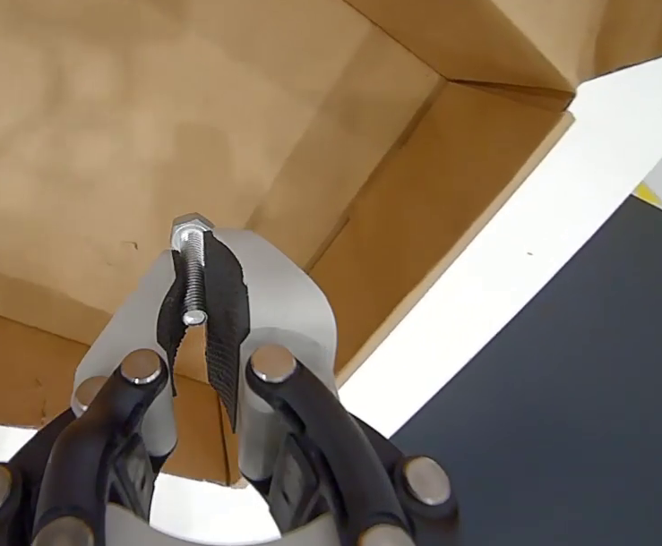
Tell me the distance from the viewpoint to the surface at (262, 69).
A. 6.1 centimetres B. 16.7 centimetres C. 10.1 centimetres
B.
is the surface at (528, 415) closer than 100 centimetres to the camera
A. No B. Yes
B.
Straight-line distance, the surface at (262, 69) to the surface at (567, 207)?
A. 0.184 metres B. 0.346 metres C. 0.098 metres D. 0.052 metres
A.
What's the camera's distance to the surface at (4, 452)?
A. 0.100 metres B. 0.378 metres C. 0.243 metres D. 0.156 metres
C.
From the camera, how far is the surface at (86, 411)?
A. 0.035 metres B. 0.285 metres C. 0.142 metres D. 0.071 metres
D.
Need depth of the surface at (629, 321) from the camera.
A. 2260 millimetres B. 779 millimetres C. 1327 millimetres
B.
